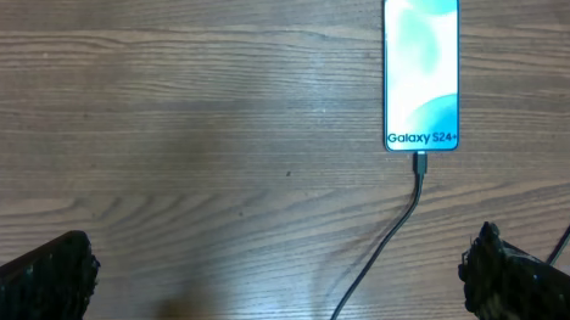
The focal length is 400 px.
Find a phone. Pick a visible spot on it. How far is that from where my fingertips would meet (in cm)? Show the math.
Where the fingertips would meet: pixel (283, 255), depth ~ 9.5 cm
Phone: pixel (420, 11), depth ~ 39.1 cm
Ahead = object depth - fingertip depth = 39.1 - 9.5 = 29.6 cm
Right of the fingertips ~ 13.3 cm
Down from the fingertips ~ -13.6 cm
Straight-line distance = sqrt(ahead**2 + right**2 + down**2) = sqrt(29.6**2 + 13.3**2 + (-13.6)**2) = 35.2 cm
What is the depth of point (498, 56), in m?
0.41
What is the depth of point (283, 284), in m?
0.40
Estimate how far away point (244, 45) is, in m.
0.39
